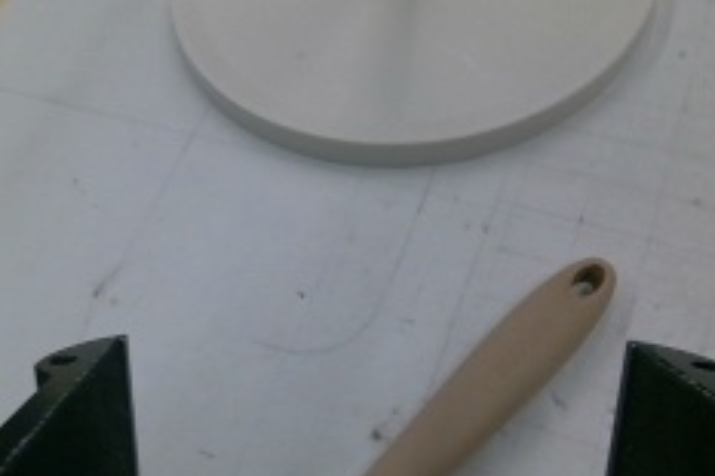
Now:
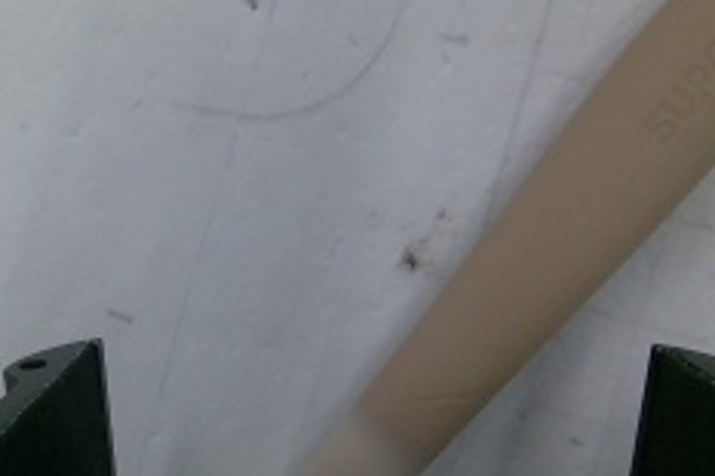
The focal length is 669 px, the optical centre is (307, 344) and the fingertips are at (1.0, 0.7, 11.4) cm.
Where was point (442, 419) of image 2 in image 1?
out of view
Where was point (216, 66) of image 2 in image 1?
[278, 324]
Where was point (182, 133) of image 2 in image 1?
[255, 357]
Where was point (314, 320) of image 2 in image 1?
[318, 464]
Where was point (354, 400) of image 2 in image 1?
out of view
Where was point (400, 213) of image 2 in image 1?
[372, 409]
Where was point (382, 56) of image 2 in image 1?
[367, 327]
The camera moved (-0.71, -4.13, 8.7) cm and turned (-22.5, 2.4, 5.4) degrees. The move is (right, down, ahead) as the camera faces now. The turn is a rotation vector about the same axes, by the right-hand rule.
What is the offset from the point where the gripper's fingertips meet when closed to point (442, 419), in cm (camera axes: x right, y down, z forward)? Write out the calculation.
In image 1: out of view, so can't triangulate
Estimated depth ≈ 10.8 cm
Right of the camera = (x - centre x) * depth / focal length = (442 - 307) * 10.8 / 669 = 2.2 cm
Down from the camera = (y - centre y) * depth / focal length = (419 - 344) * 10.8 / 669 = 1.2 cm
Offset = (right, down, depth) - fingertips = (2.2, 1.2, 10.8) - (1.0, 0.7, 11.4) = (1.2, 0.5, -0.6) cm
Between the fingers? yes
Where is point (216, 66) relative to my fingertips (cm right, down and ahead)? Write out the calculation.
In image 1: (278, 324)
Lens distortion: small, but there's too little parallax to triangulate reliably
Estimated depth ≈ 12.6 cm
Right of the camera = (x - centre x) * depth / focal length = (216 - 307) * 12.6 / 669 = -1.7 cm
Down from the camera = (y - centre y) * depth / focal length = (66 - 344) * 12.6 / 669 = -5.2 cm
Offset = (right, down, depth) - fingertips = (-1.7, -5.2, 12.6) - (1.0, 0.7, 11.4) = (-2.7, -5.9, 1.2) cm
Between the fingers? no
